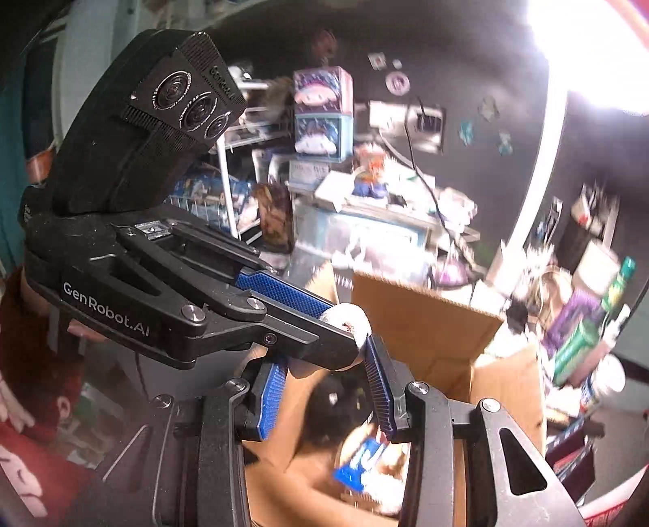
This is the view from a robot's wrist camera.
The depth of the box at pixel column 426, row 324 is 19.1 centimeters.
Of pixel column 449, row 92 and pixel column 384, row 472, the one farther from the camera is pixel column 449, row 92.
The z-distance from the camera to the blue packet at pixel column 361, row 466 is 18.2 centimeters.
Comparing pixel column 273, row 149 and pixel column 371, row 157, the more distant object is pixel column 273, row 149.
